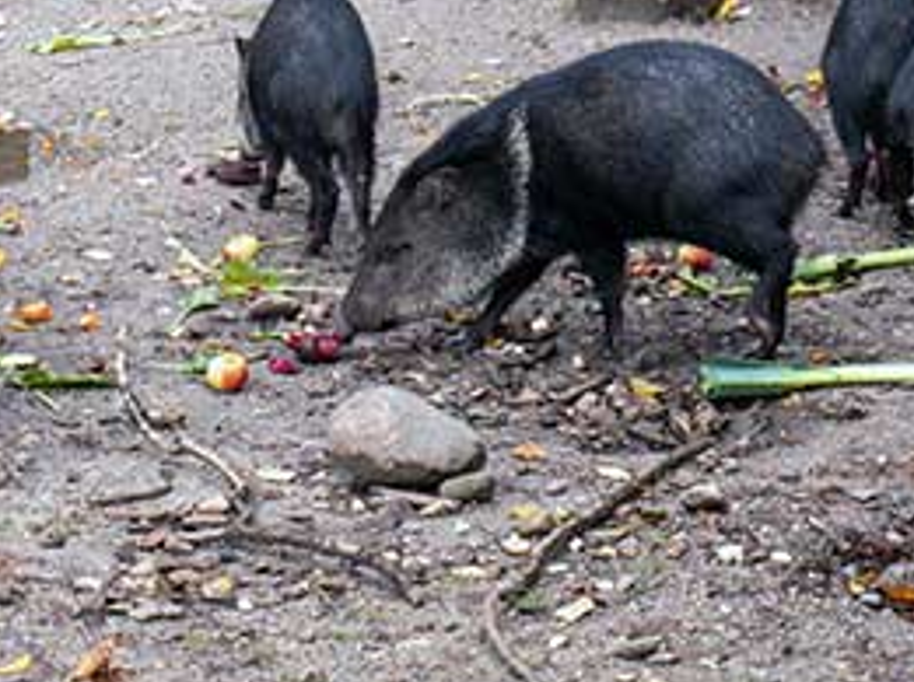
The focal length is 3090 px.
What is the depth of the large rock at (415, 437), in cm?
552.3
